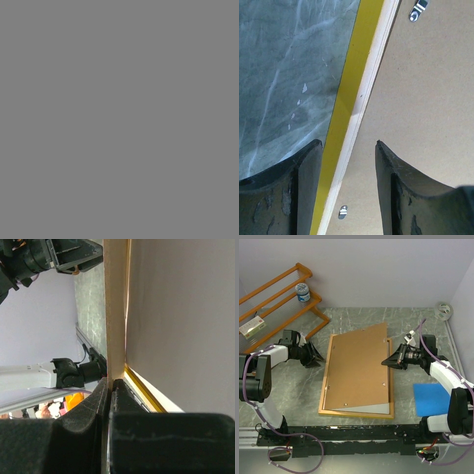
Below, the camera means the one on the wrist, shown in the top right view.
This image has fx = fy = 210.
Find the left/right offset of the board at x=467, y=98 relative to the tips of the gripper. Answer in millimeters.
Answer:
right: 121
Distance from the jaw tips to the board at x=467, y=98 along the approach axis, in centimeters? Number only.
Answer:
7.4
